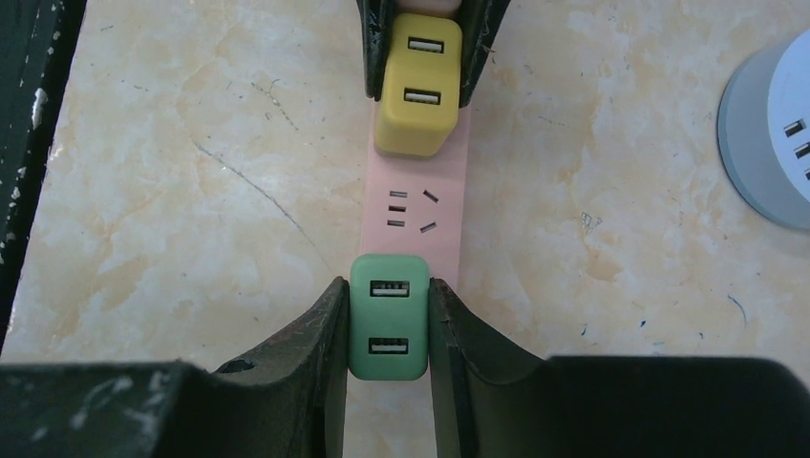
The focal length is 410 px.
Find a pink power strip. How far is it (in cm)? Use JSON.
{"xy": [415, 186], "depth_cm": 17.9}
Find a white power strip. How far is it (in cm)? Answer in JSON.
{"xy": [763, 119], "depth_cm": 20.4}
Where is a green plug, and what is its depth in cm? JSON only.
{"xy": [389, 281], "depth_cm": 13.2}
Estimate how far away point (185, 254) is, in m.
0.194
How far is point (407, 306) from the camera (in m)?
0.130
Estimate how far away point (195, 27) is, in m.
0.200
